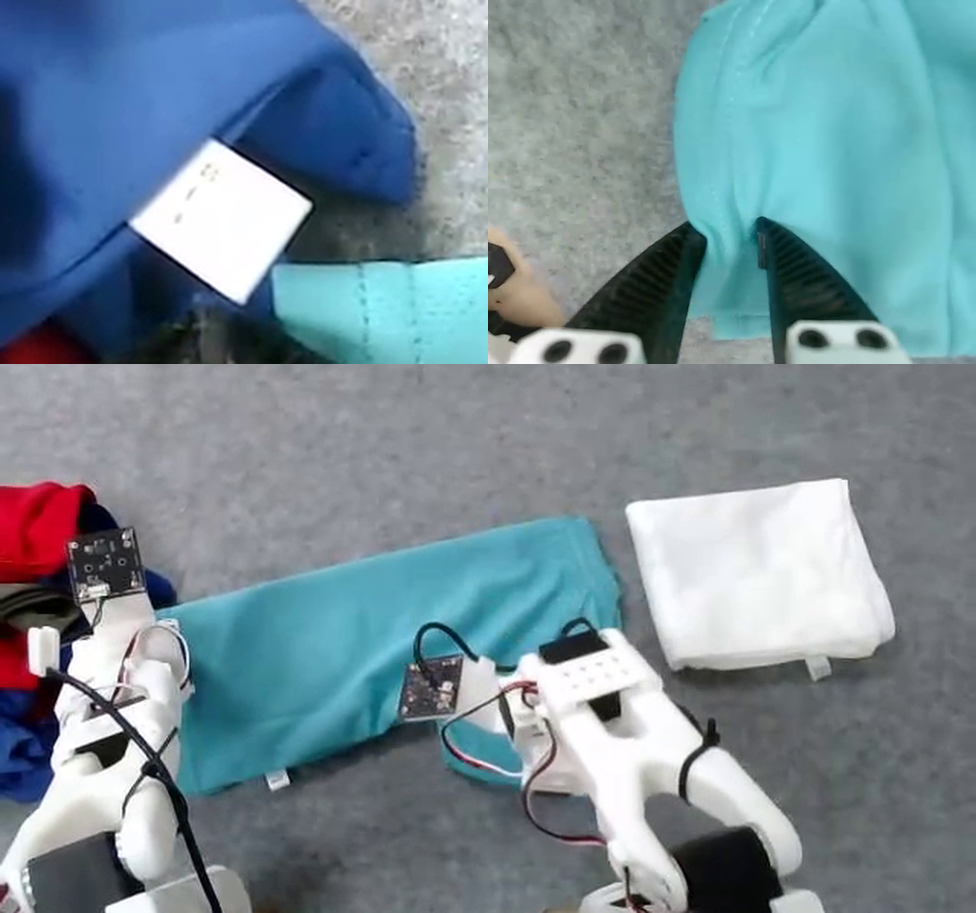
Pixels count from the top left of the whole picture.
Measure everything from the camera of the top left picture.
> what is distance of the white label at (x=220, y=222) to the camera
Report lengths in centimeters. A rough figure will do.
About 11 cm.
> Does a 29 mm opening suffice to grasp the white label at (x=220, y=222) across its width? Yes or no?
Yes.
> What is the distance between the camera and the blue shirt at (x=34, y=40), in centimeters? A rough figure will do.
About 11 cm.
